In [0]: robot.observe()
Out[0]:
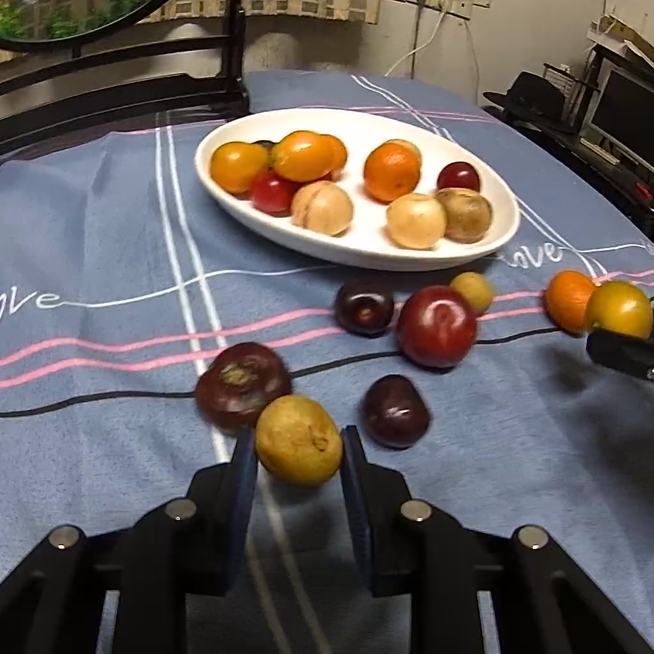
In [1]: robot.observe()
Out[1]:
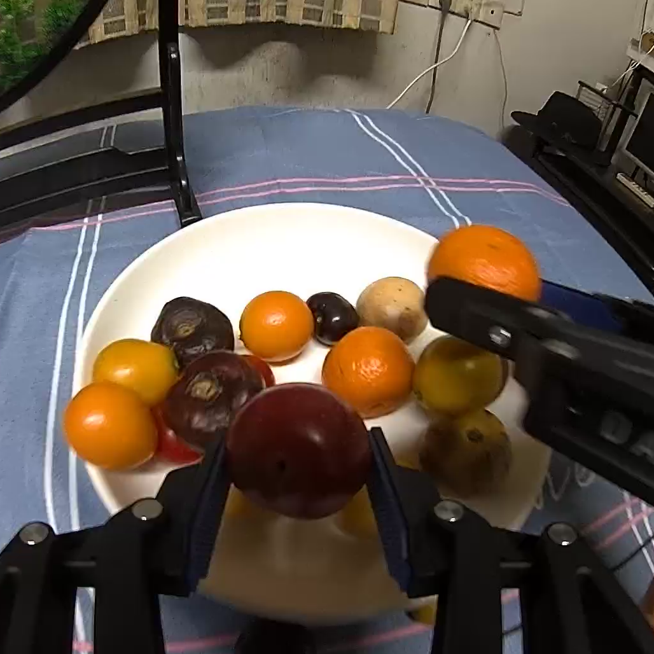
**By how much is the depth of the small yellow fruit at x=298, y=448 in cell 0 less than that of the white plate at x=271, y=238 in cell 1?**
0.16 metres.

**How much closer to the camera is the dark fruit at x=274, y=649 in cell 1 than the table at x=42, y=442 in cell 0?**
0.03 metres.

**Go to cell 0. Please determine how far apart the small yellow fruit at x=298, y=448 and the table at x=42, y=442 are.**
0.12 metres.

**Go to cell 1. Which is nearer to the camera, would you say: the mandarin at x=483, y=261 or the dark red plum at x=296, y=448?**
The dark red plum.

